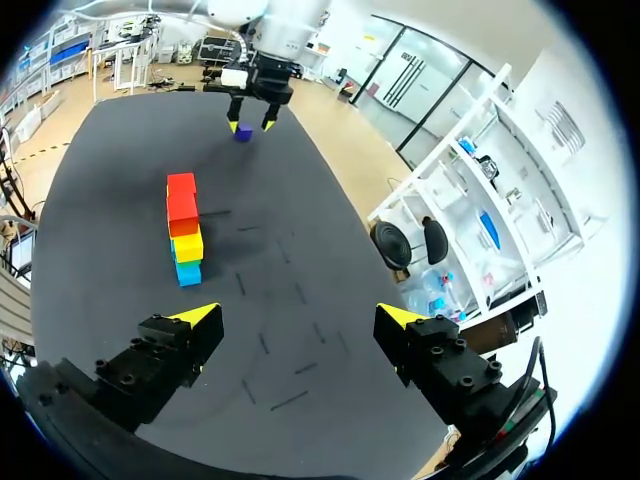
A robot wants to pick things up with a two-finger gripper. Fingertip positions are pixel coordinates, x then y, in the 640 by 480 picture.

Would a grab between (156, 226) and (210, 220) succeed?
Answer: Yes

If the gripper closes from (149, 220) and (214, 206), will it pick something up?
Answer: Yes

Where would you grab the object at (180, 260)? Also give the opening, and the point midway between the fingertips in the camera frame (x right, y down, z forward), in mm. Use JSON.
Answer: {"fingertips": [[160, 224], [206, 219]], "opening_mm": 53, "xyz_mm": [-132, -12, 199]}

